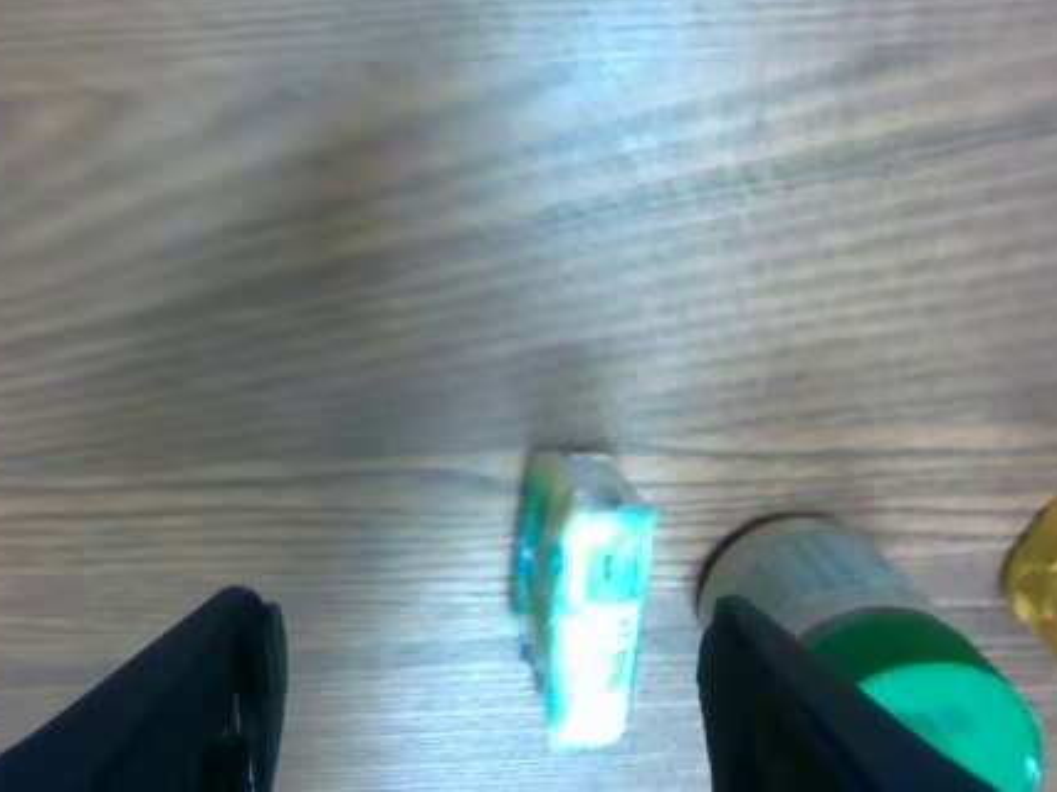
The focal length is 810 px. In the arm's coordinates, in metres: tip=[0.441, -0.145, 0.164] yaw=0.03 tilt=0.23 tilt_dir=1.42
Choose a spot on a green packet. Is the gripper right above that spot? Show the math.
Green packet: pixel (586, 534)
Where the gripper would land: (458, 334)
Gap right in the picture ≈ 0.035 m
Gap up in the picture ≈ -0.045 m
Picture right, in the arm's axes = (cos(yaw), sin(yaw)) = (cos(0.03), sin(0.03)) = (1.000, 0.030)
Picture up, in the arm's axes = (-sin(yaw), cos(yaw)) = (-0.030, 1.000)
Move = gap right × picture right + gap up × picture up = 0.035 × (1.000, 0.030) + (-0.045) × (-0.030, 1.000) = (0.036, -0.044) m
Target = tip + move = (0.441, -0.145) + (0.036, -0.044) = (0.477, -0.189) m
Distance to move = √(0.036² + (-0.044)²) = 0.057 m
Lined up (within 0.02 m)? 0.057 ≥ 0.02, so no
